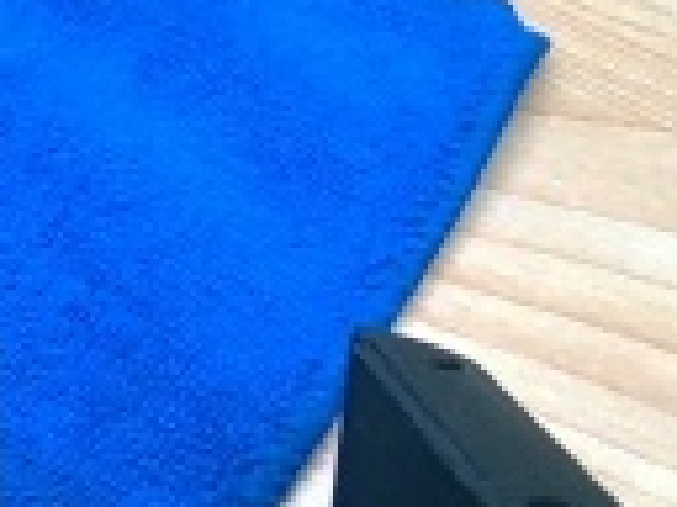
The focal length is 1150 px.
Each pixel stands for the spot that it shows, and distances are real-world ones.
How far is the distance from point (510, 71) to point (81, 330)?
86 mm

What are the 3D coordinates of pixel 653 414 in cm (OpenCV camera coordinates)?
(3.9, 2.1, 15.9)

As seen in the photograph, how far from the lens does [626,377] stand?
16.2 cm

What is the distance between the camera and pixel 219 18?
0.197 meters

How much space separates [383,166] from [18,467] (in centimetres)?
7.4

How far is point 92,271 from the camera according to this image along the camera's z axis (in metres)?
0.157

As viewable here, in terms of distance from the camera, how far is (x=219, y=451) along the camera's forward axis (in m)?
0.143

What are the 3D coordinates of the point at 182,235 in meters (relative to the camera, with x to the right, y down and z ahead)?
(-0.023, -0.003, 0.165)

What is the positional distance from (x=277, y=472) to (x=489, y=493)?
0.068 metres

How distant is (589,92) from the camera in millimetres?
203

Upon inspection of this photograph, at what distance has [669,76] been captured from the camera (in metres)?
0.208

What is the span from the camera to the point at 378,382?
95mm

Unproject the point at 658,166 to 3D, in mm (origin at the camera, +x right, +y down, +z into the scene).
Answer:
(46, -12, 192)

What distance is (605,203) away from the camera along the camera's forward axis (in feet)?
0.607

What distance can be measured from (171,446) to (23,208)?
0.045m

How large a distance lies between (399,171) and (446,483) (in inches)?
3.99

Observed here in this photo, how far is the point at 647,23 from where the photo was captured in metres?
0.217
